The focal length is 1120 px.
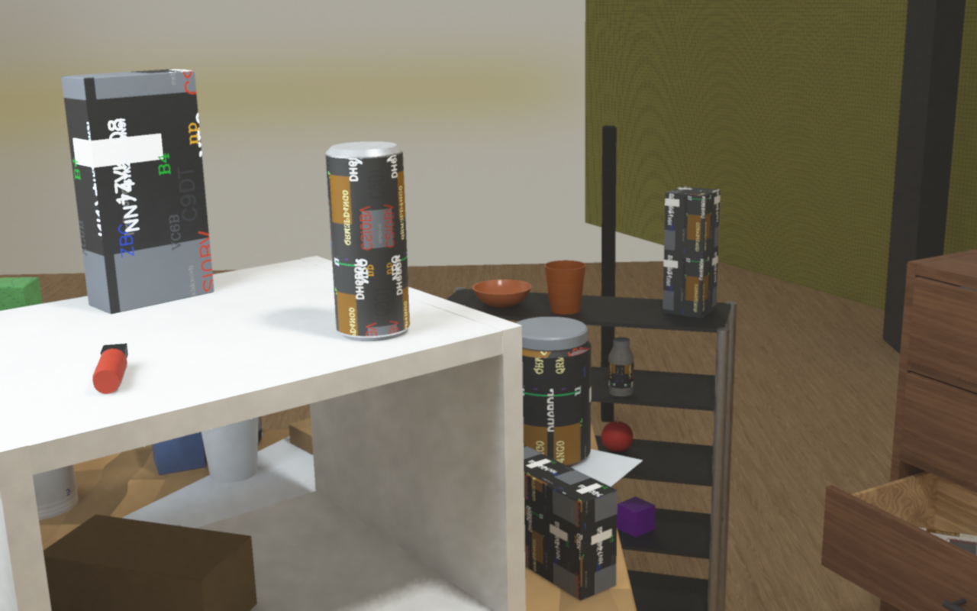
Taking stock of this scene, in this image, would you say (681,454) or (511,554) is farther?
(681,454)

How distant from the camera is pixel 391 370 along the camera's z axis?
754 mm

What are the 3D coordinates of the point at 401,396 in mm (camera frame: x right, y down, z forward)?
(-73, 76, 938)

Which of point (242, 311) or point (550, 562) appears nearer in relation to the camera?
point (242, 311)

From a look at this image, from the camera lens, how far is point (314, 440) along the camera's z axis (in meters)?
1.086

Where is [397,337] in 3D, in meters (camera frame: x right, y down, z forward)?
(-0.065, 0.022, 0.797)

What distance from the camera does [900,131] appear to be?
4025 millimetres

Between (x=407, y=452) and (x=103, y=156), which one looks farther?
(x=407, y=452)

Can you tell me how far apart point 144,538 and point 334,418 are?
0.722ft

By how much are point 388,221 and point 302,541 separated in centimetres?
36.8

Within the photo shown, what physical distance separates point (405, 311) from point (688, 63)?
4.984m

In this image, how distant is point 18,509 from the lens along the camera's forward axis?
0.619 m

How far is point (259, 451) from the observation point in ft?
4.090

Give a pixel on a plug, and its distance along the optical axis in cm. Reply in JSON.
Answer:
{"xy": [111, 367], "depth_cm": 69.0}

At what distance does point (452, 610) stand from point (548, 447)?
0.316 metres

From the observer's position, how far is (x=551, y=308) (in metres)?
2.058

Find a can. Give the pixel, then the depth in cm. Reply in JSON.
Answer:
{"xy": [368, 240], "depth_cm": 76.4}

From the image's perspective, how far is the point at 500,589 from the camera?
869mm

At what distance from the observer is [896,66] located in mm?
4413
